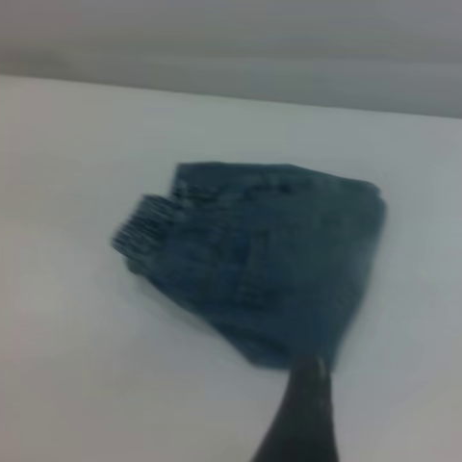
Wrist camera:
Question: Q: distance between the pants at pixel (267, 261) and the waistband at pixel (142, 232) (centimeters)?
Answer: Measured in 3D, the distance from the pants at pixel (267, 261) to the waistband at pixel (142, 232) is 14.3 centimeters.

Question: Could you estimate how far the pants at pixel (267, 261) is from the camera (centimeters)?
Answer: Seen from the camera, the pants at pixel (267, 261) lies at a depth of 62.8 centimeters.

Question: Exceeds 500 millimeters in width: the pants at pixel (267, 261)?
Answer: no

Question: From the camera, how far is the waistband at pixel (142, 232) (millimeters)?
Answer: The waistband at pixel (142, 232) is at a depth of 651 millimeters.

